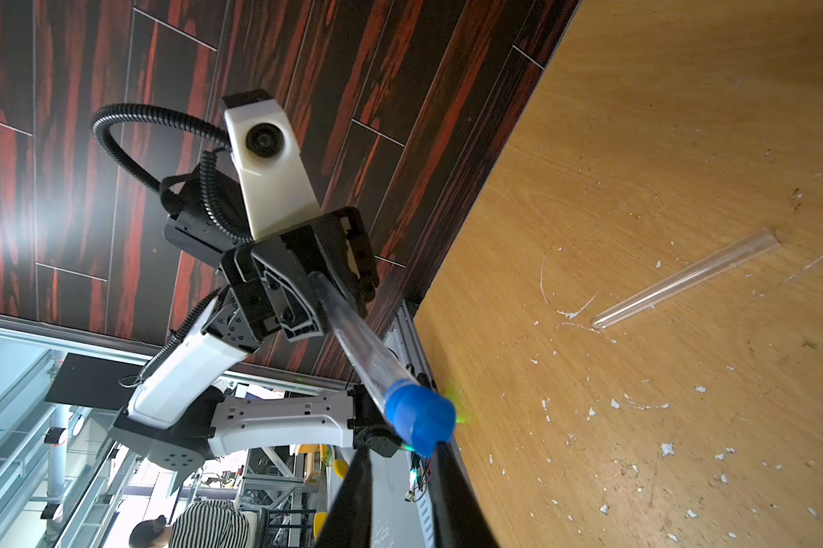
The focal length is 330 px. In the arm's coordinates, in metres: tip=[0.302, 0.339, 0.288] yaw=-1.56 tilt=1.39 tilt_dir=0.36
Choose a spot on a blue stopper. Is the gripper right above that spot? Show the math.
Blue stopper: pixel (420, 420)
Spot straight below the gripper: (812, 529)
Gap right in the picture ≈ 0.005 m, ignoring height (the point only appears left of the landing spot because of the viewpoint)
Gap up in the picture ≈ 0.011 m
Picture right, in the arm's axes = (cos(yaw), sin(yaw)) = (cos(-1.56), sin(-1.56)) = (0.011, -1.000)
Picture up, in the arm's axes = (-sin(yaw), cos(yaw)) = (1.000, 0.011)
Move = gap right · picture right + gap up · picture up = 0.005 · (0.011, -1.000) + 0.011 · (1.000, 0.011) = (0.011, -0.005) m
New position = tip + move = (0.302, 0.339) + (0.011, -0.005) = (0.313, 0.334) m
Distance to move = √(0.011² + (-0.005)²) = 0.012 m
Lined up (within 0.02 m)? 0.012 < 0.02, so yes
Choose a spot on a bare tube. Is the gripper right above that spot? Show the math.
Bare tube: pixel (686, 280)
Spot straight below the gripper: (812, 529)
Gap right in the picture ≈ 0.021 m, ignoring height (the point only appears left of the landing spot because of the viewpoint)
Gap up in the picture ≈ 0.164 m
Picture right, in the arm's axes = (cos(yaw), sin(yaw)) = (cos(-1.56), sin(-1.56)) = (0.011, -1.000)
Picture up, in the arm's axes = (-sin(yaw), cos(yaw)) = (1.000, 0.011)
Move = gap right · picture right + gap up · picture up = 0.021 · (0.011, -1.000) + 0.164 · (1.000, 0.011) = (0.164, -0.019) m
New position = tip + move = (0.302, 0.339) + (0.164, -0.019) = (0.466, 0.320) m
Distance to move = √(0.164² + (-0.019)²) = 0.165 m
Lined up (within 0.02 m)? 0.165 ≥ 0.02, so no
